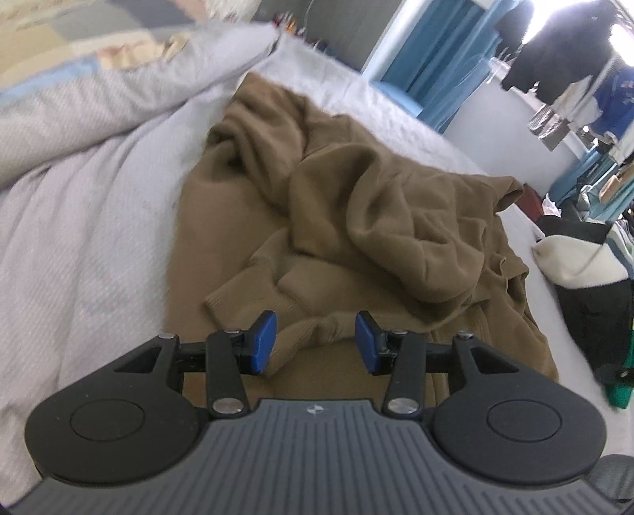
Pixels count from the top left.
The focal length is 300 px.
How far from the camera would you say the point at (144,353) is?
The depth of the point at (144,353) is 8.1 cm.

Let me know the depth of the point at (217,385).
Measured from the camera, the point at (217,385) is 6.9 cm away.

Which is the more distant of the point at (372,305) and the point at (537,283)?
In this photo, of the point at (372,305) and the point at (537,283), the more distant one is the point at (537,283).

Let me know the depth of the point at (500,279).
The point at (500,279) lies at roughly 39.3 cm from the camera.

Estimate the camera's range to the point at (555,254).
From where the picture was taken, the point at (555,254) is about 52.8 cm away.

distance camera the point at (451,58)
The point at (451,58) has a depth from the camera of 152.8 cm.

